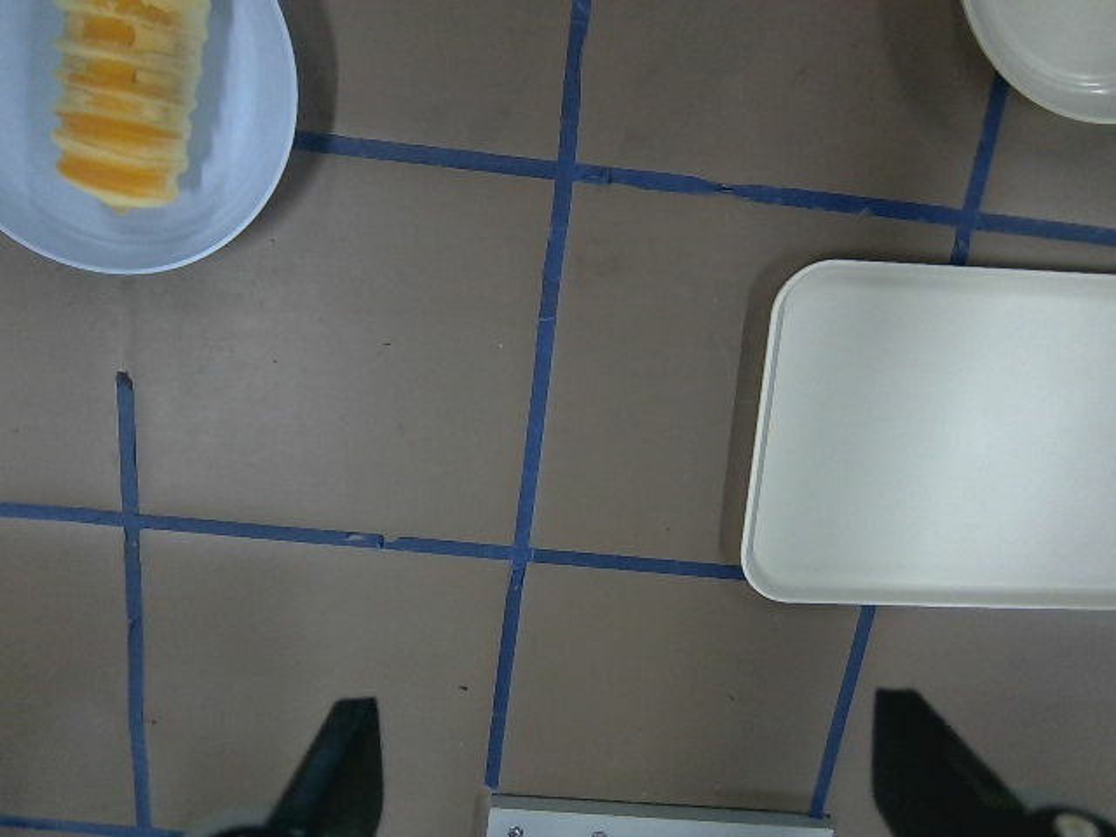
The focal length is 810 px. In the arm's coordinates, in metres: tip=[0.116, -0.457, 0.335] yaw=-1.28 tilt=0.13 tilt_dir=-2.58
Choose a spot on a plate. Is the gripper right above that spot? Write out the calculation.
Plate: pixel (241, 138)
Going straight down, the gripper lands at: (562, 383)
Gap right in the image ≈ -0.174 m
Gap up in the image ≈ 0.145 m
Image right, in the arm's axes = (cos(yaw), sin(yaw)) = (cos(-1.28), sin(-1.28)) = (0.287, -0.958)
Image up, in the arm's axes = (-sin(yaw), cos(yaw)) = (0.958, 0.287)
Move = gap right × image right + gap up × image up = -0.174 × (0.287, -0.958) + 0.145 × (0.958, 0.287) = (0.089, 0.208) m
New position = tip + move = (0.116, -0.457) + (0.089, 0.208) = (0.205, -0.249) m
Length of the move = √(0.089² + 0.208²) = 0.226 m
Lined up (within 0.02 m)? 0.226 ≥ 0.02, so no
